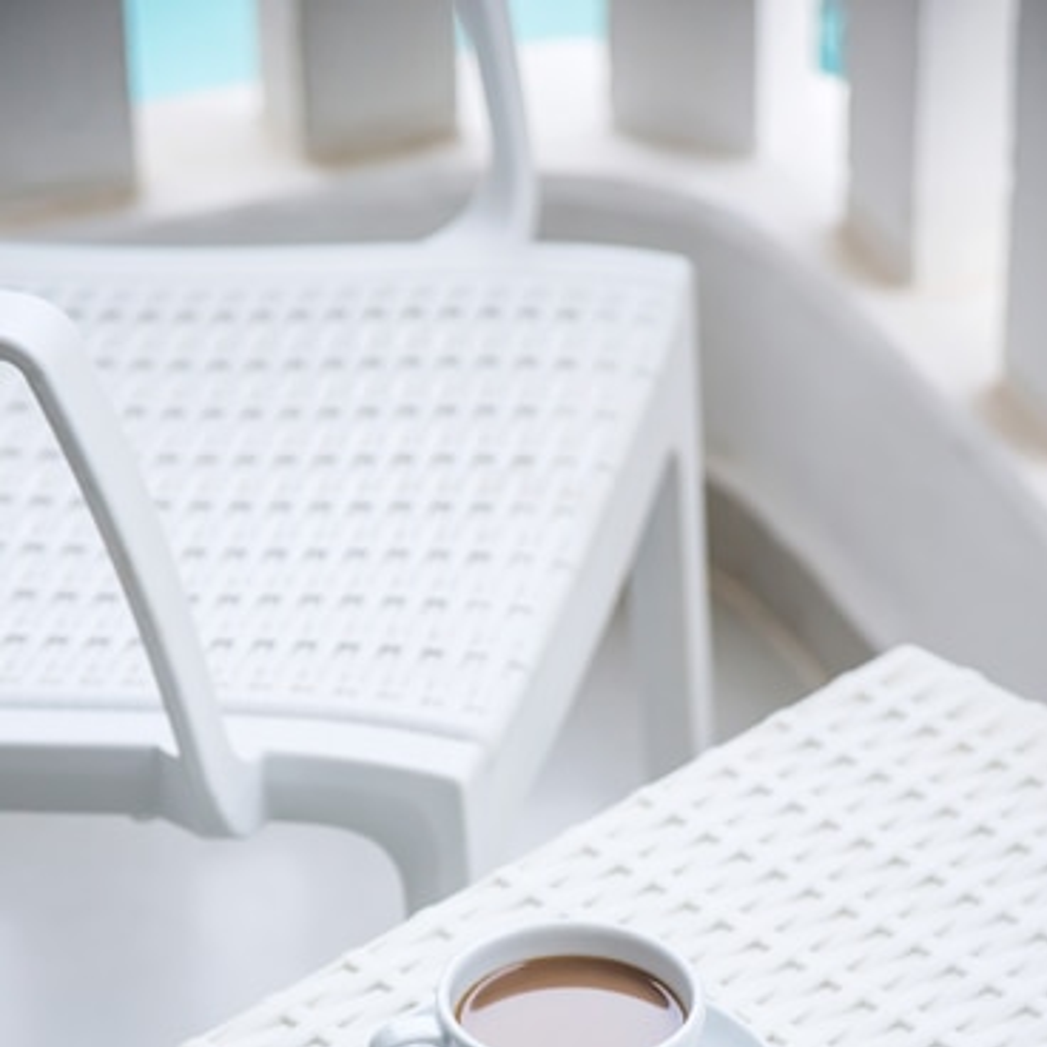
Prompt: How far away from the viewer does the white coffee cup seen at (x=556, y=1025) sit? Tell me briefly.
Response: The white coffee cup seen at (x=556, y=1025) sits 1.51 meters from the camera.

